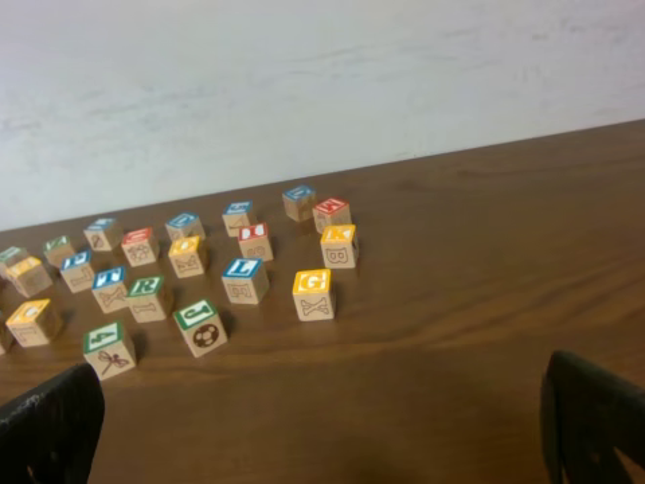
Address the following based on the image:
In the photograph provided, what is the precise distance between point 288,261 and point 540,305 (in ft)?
0.755

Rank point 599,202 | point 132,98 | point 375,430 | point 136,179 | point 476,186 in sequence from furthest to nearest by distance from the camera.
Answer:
point 136,179 → point 132,98 → point 476,186 → point 599,202 → point 375,430

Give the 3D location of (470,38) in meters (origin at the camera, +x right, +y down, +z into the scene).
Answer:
(0.183, -0.250, 0.536)

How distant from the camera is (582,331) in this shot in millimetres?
303

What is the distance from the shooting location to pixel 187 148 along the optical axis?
0.597m

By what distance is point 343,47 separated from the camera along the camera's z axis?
0.538 m

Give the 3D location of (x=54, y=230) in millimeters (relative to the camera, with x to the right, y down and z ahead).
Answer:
(-389, -16, 620)

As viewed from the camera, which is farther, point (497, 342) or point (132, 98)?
point (132, 98)

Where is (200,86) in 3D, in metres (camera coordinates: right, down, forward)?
(-0.156, -0.200, 0.555)

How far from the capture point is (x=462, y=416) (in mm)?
265

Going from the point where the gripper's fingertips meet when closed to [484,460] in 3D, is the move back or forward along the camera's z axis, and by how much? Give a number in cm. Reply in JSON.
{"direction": "forward", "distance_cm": 14.5}

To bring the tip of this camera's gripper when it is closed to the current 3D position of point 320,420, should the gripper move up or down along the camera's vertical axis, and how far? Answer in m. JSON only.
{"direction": "down", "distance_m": 0.080}

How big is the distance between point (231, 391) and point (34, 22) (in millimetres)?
506

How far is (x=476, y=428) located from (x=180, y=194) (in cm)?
51.0

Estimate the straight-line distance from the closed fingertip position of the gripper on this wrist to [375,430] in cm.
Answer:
19.3

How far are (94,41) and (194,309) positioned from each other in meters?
0.388

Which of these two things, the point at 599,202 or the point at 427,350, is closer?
the point at 427,350

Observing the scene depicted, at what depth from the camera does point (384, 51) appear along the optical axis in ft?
1.775

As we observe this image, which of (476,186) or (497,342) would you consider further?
(476,186)

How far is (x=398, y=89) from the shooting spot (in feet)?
1.856

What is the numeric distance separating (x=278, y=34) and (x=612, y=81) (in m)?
0.433

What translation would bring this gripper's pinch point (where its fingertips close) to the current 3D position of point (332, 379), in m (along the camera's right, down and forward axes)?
(0.009, 0.062, 0.211)

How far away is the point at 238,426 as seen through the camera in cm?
28.6

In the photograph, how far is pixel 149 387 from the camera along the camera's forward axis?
1.077 ft

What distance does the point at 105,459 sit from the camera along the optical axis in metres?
0.282

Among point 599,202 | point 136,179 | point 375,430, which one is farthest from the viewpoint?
point 136,179

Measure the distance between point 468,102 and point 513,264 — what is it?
286mm
